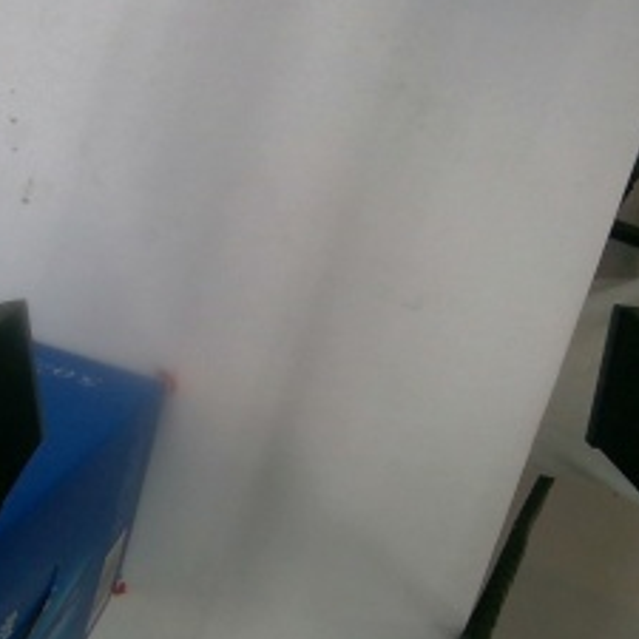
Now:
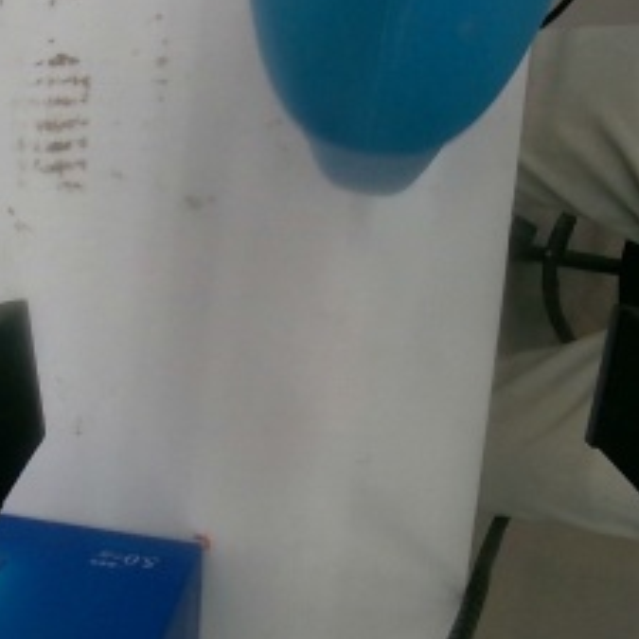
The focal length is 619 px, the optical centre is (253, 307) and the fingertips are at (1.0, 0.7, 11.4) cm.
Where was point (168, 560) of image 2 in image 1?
[116, 388]
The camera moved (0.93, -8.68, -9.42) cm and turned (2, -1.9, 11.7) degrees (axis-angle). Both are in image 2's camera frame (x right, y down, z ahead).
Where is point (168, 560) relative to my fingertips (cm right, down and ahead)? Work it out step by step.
Match in image 1: (116, 388)
Lens distortion: small
Without the rotation = (116, 388) rotated by (-2, 1.9, -11.7) degrees = (158, 433)
Shift in y = 433 - 560 = -127 px
Pixels from centre = 433 - 307 = 126 px
Depth = (focal length · move down - pixels from centre · move ahead) / shift = (619 · (-8.68) - 126 · (-9.42)) / (-127) = (-5372.92 - (-1186.92)) / (-127) = -4186 / (-127) = 33.0 cm
Right of the camera = (x - centre x) · depth / focal length = (168 - 253) · 33.0 / 619 = -4.5 cm
Down from the camera = (y - centre y) · depth / focal length = (560 - 307) · 33.0 / 619 = 13.5 cm
From the fingertips = (right, down, depth) - fingertips = (-4.5, 13.5, 33.0) - (1.0, 0.7, 11.4) = (-5.5, 12.8, 21.6) cm
Would closing now pinch that exact spot? no
